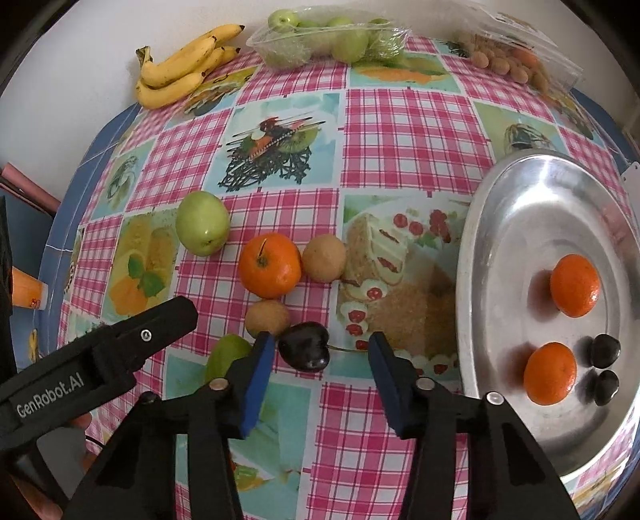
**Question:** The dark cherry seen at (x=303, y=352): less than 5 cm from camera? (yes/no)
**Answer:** No.

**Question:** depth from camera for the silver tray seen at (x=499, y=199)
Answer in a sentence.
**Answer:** The range from the camera to the silver tray seen at (x=499, y=199) is 11.8 cm.

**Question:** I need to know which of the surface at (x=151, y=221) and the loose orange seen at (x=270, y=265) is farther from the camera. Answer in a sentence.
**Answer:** In this photo, of the surface at (x=151, y=221) and the loose orange seen at (x=270, y=265), the more distant one is the surface at (x=151, y=221).

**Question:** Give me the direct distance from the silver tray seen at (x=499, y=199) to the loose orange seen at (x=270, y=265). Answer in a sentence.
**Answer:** distance from the silver tray seen at (x=499, y=199) to the loose orange seen at (x=270, y=265) is roughly 14.6 cm

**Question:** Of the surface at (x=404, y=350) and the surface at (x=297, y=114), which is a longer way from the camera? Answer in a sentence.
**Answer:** Comparing the surface at (x=297, y=114) and the surface at (x=404, y=350), the more distant object is the surface at (x=297, y=114).

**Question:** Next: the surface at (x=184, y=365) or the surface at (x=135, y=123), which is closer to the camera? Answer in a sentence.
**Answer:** Measured from the camera, the closer of the surface at (x=184, y=365) and the surface at (x=135, y=123) is the surface at (x=184, y=365).

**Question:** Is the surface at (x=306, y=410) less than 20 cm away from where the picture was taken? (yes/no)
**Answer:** Yes.

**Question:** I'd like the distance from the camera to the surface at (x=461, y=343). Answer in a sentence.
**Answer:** The surface at (x=461, y=343) sits 9.3 cm from the camera.

